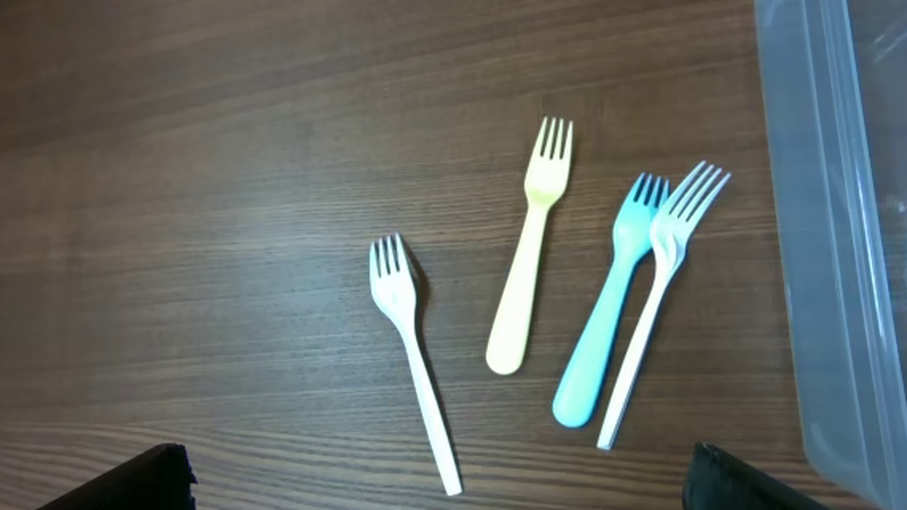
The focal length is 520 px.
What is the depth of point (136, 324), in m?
0.39
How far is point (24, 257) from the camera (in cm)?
42.1
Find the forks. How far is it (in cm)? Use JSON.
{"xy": [528, 254], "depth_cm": 31.7}
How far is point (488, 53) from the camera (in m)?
0.35
